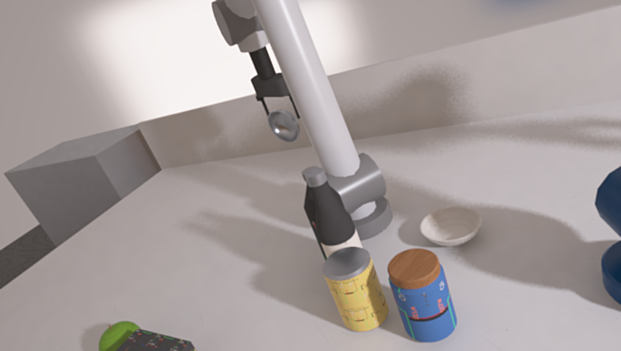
How far is the bowl near (451, 225) from where the picture was taken? Answer in a sentence. Answer: The camera is 78.2 cm from the bowl near (451, 225).
Does the jar near (422, 295) lie farther from the camera than the point at (469, 216)? Answer: nope
Using depth, how far is the can near (356, 288) from the point at (469, 216)? Answer in a sentence. Answer: They're about 29.3 cm apart.
Assess if the can near (356, 288) is at a larger distance from the camera than the point at (255, 105). Answer: nope
